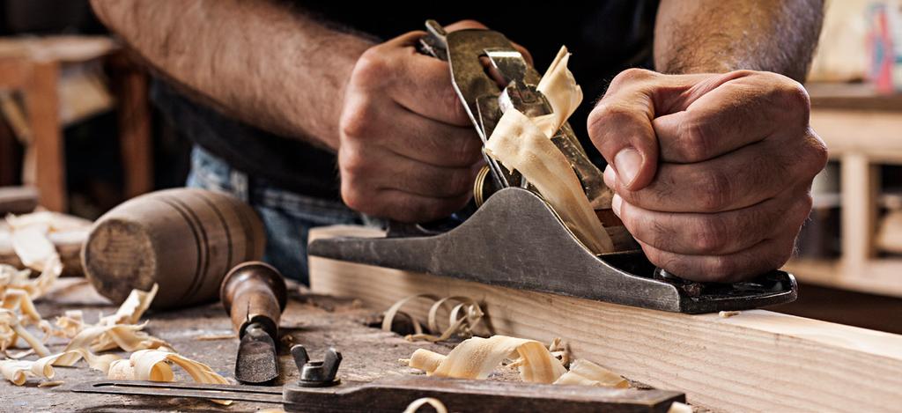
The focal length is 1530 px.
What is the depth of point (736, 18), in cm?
118.0
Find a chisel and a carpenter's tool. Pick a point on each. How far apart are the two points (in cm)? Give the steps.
Chisel: at (255, 318), depth: about 98.9 cm
Carpenter's tool: at (528, 219), depth: about 97.0 cm
Gap across the image: about 18.6 cm
Depth gap = 98.9 - 97.0 = 1.9 cm
Straight-line distance = sqrt(gap across the image^2 + depth gap^2) = sqrt(18.6^2 + 1.9^2) = 18.7 cm
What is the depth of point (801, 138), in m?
0.879
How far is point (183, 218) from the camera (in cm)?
116.9
